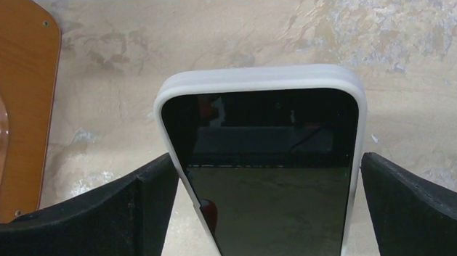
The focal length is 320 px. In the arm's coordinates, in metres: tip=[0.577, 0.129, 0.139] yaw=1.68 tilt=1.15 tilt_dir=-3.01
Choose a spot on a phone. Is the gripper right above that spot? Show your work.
Phone: pixel (261, 125)
Spot straight below the gripper: (269, 158)
Error right in the picture ≈ 0.001 m
Error up in the picture ≈ 0.006 m
Picture right, in the arm's axes = (cos(yaw), sin(yaw)) = (cos(1.68), sin(1.68)) = (-0.109, 0.994)
Picture up, in the arm's axes = (-sin(yaw), cos(yaw)) = (-0.994, -0.109)
Move = error right * picture right + error up * picture up = 0.001 * (-0.109, 0.994) + 0.006 * (-0.994, -0.109) = (-0.006, 0.000) m
New position = tip + move = (0.577, 0.129) + (-0.006, 0.000) = (0.571, 0.129) m
Distance to move = sqrt((-0.006)^2 + 0.000^2) = 0.006 m
Lined up (within 0.02 m)? 0.006 < 0.02, so yes
